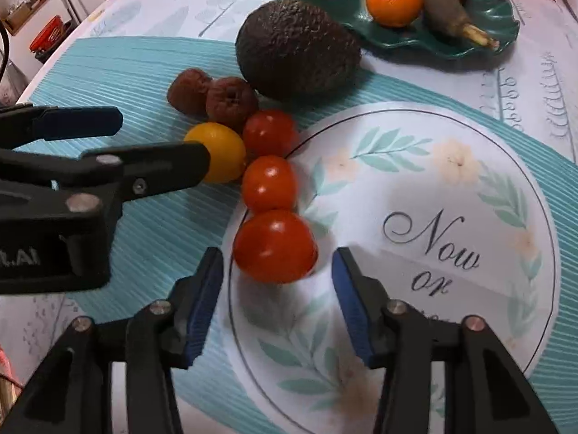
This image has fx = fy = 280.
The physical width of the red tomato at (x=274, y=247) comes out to 35 millimetres.
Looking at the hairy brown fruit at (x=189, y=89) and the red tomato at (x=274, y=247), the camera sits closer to the red tomato.
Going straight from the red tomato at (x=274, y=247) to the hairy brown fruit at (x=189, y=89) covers 108 millimetres.
